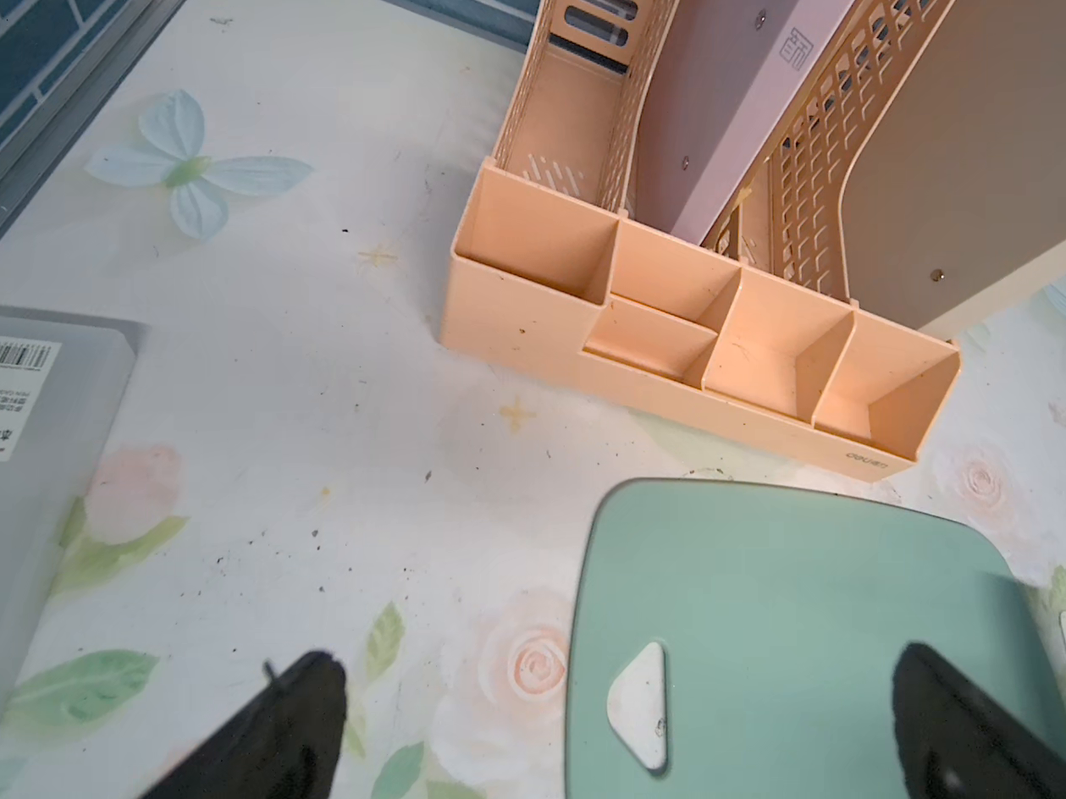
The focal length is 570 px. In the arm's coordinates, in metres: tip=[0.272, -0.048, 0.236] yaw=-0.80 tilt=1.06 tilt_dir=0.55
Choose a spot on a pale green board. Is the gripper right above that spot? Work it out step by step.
Pale green board: pixel (783, 588)
Where the gripper would land: (451, 693)
Error right in the image ≈ 0.196 m
Error up in the image ≈ 0.052 m
Image right, in the arm's axes = (cos(yaw), sin(yaw)) = (cos(-0.80), sin(-0.80)) = (0.697, -0.717)
Image up, in the arm's axes = (-sin(yaw), cos(yaw)) = (0.717, 0.697)
Move = error right * image right + error up * image up = 0.196 * (0.697, -0.717) + 0.052 * (0.717, 0.697) = (0.174, -0.104) m
New position = tip + move = (0.272, -0.048) + (0.174, -0.104) = (0.446, -0.152) m
Length of the move = sqrt(0.174^2 + (-0.104)^2) = 0.203 m
Lined up (within 0.02 m)? 0.203 >= 0.02, so no
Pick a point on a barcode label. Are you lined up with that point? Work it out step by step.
Barcode label: pixel (16, 355)
Where the gripper would land: (451, 693)
Error right in the image ≈ -0.219 m
Error up in the image ≈ 0.128 m
Image right, in the arm's axes = (cos(yaw), sin(yaw)) = (cos(-0.80), sin(-0.80)) = (0.697, -0.717)
Image up, in the arm's axes = (-sin(yaw), cos(yaw)) = (0.717, 0.697)
Move = error right * image right + error up * image up = -0.219 * (0.697, -0.717) + 0.128 * (0.717, 0.697) = (-0.061, 0.246) m
New position = tip + move = (0.272, -0.048) + (-0.061, 0.246) = (0.211, 0.198) m
Length of the move = sqrt((-0.061)^2 + 0.246^2) = 0.253 m
Lined up (within 0.02 m)? 0.253 >= 0.02, so no
